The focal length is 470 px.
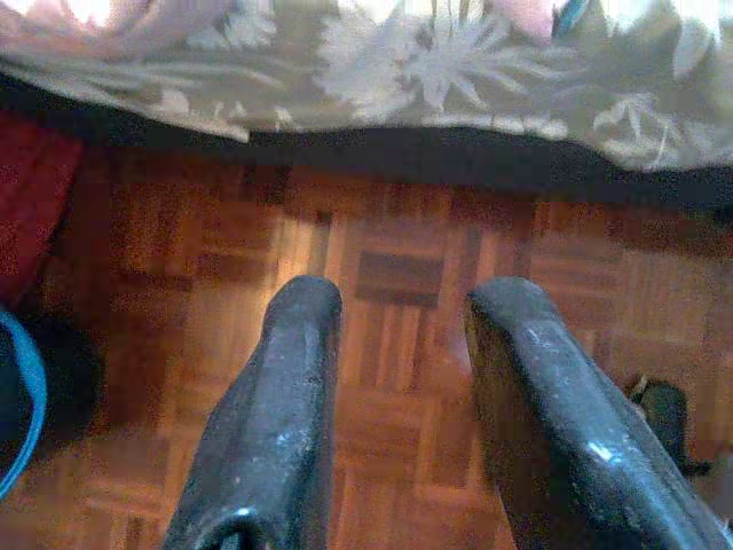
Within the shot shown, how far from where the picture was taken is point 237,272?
767 mm

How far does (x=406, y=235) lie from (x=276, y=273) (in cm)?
21.7

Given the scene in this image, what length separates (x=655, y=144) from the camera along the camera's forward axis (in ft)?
1.36

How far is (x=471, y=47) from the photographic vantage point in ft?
1.14

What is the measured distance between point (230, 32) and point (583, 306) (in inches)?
23.62

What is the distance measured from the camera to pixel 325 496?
0.07m

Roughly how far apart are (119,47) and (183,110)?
0.416 feet

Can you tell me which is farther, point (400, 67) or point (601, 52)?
point (400, 67)

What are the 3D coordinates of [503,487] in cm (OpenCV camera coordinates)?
(2.3, 3.6, 7.8)

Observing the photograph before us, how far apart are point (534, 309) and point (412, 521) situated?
0.74m

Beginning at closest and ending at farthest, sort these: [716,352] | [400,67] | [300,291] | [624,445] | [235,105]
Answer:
[624,445] < [300,291] < [400,67] < [235,105] < [716,352]

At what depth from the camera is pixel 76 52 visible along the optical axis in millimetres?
392

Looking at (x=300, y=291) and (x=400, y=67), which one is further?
(x=400, y=67)

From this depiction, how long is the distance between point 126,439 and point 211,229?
399 mm

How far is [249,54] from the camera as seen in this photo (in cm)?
39.3

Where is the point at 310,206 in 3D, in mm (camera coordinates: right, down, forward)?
(-94, -109, 745)

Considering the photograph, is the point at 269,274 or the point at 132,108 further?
the point at 269,274

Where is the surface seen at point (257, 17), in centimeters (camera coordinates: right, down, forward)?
(-8.6, -19.6, 35.0)

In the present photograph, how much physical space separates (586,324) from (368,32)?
0.55 meters

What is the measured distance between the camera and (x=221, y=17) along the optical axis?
34.9 centimetres

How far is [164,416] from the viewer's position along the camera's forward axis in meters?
0.80

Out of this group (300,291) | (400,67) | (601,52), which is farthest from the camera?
(400,67)

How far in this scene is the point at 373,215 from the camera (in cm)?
73.4
